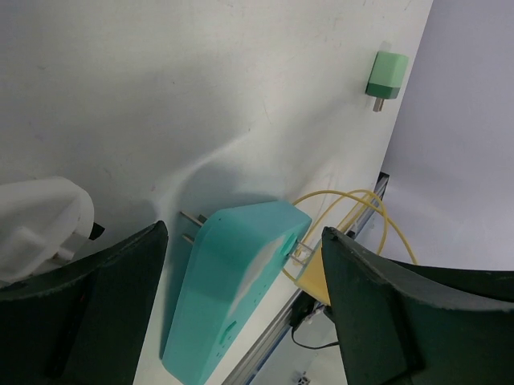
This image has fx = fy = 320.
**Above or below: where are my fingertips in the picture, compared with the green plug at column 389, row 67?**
below

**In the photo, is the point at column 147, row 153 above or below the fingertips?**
above

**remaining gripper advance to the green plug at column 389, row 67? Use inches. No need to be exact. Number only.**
9

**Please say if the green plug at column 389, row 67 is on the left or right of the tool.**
right

